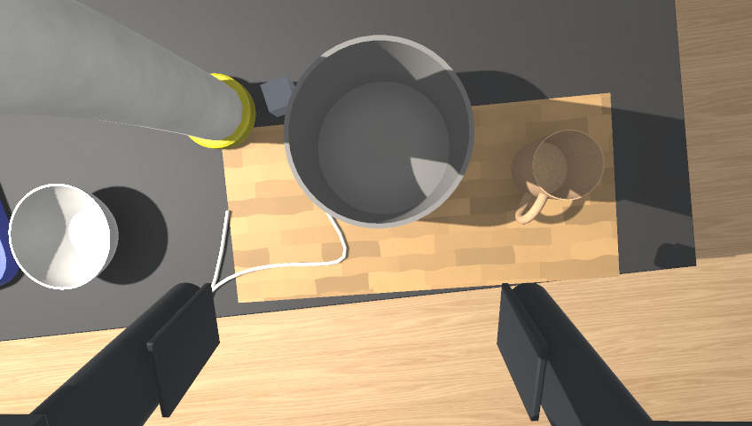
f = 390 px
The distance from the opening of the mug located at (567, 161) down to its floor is 7.8 centimeters.
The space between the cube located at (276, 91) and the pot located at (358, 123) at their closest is 2.7 centimeters.
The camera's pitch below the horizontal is 85 degrees.
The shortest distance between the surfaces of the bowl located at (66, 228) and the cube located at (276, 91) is 22.4 centimeters.
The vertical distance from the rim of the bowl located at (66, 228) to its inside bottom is 4.8 centimeters.
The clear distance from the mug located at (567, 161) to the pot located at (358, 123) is 7.0 centimeters.
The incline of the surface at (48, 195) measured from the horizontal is 66 degrees.
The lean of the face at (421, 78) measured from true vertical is 0 degrees.
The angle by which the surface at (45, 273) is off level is 69 degrees.
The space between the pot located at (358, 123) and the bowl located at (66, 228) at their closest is 24.4 centimeters.
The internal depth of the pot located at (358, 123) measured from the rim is 13.0 centimeters.
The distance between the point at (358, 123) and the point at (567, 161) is 25.5 centimeters.
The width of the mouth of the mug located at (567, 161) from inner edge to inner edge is 6.9 centimeters.
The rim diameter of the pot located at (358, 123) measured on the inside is 16.3 centimeters.
